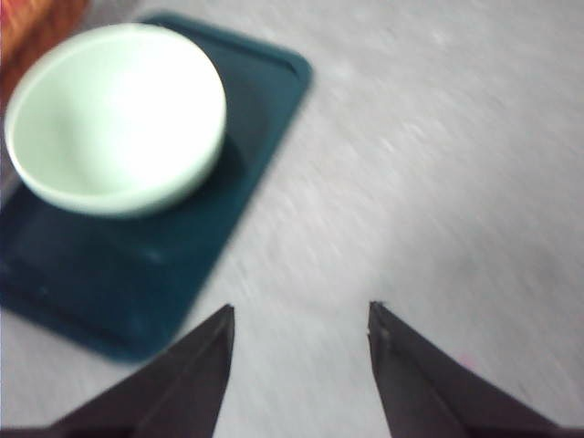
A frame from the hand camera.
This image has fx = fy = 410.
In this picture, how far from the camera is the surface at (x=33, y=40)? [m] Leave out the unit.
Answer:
0.314
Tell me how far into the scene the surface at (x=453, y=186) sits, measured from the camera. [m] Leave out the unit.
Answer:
0.304
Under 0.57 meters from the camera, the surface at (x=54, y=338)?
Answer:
Yes.
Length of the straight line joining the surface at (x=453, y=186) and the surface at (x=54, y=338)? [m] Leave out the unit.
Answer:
0.293
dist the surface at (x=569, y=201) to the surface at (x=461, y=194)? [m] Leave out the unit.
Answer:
0.077
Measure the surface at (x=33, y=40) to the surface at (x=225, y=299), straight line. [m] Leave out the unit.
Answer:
0.247
